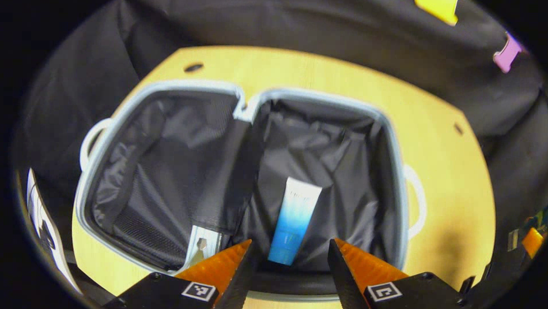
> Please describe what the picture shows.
A gripper with orange and black fingers bearing square printed markers reaches toward a black-lined, two-compartment container with a pale rim, which rests on a light wooden surface and holds a blue-and-white object.
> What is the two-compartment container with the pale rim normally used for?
Holding or storing items
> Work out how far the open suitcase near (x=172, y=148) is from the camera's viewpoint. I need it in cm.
Looks like 23.7 cm.
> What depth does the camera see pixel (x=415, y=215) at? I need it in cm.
Roughly 24.8 cm.
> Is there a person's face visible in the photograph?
No, there is not.
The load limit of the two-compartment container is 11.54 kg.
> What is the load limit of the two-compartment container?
The load limit of the two-compartment container is 11.54 kg.
